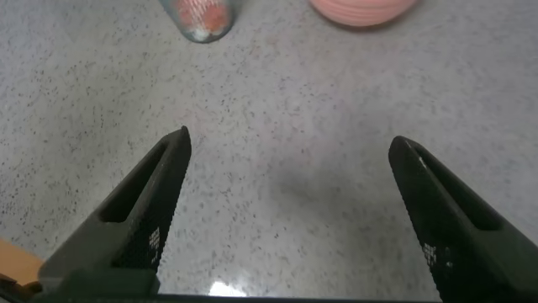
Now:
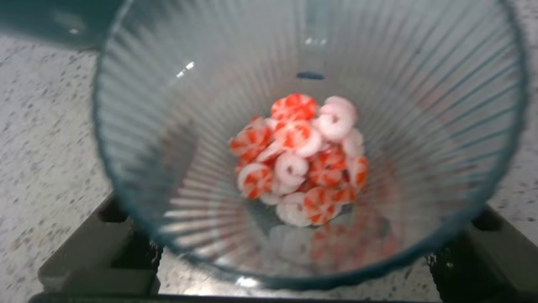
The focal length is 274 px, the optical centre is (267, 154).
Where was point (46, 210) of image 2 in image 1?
[82, 56]
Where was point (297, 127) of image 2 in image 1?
out of view
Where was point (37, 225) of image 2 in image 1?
[78, 63]
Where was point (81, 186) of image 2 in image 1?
[100, 44]
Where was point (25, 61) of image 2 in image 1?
out of view
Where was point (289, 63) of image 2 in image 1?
out of view
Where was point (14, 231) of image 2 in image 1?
[66, 67]
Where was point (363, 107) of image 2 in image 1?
out of view
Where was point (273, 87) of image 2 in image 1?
out of view
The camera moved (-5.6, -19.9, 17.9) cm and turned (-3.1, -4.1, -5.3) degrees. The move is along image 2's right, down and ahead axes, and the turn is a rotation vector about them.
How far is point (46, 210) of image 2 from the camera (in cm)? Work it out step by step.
Same point in image 1: (82, 56)
Lens distortion: small
Without the rotation = (82, 56) rotated by (3.1, 4.1, 5.3) degrees = (116, 28)
Disparity in y = 28 − 210 = -182 px
Pixels from centre = 28 − 154 = -126 px
Depth = (focal length × move down − pixels from centre × move ahead) ÷ disparity = (274 × (-19.9) − (-126) × 17.9) ÷ (-182) = (-5452.6 − (-2255.4)) ÷ (-182) = -3197.2 ÷ (-182) = 17.6 cm
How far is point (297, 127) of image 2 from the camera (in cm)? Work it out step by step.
Same point in image 1: out of view, so can't triangulate
Estimated depth ≈ 12.9 cm
